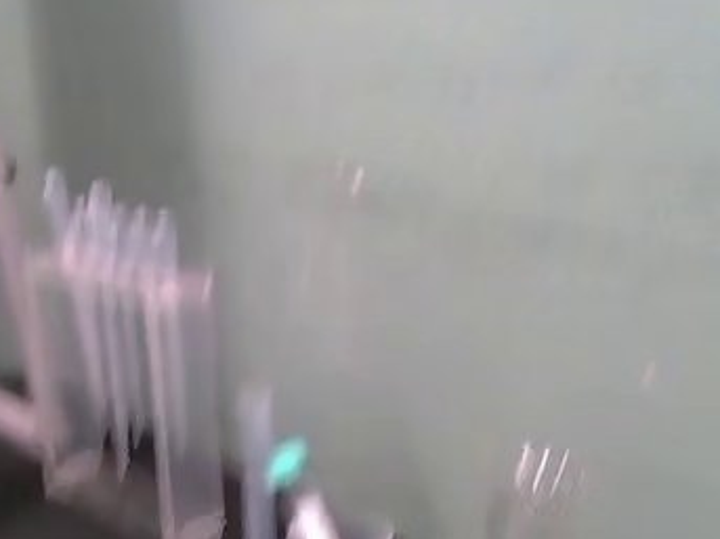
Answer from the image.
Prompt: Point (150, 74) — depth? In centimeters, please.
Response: 116.2

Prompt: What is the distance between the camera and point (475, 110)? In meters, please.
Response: 0.803

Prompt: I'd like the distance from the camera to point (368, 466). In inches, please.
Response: 40.0

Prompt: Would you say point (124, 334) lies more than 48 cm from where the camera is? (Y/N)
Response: Y.

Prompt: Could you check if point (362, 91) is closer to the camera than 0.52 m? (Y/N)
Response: N.

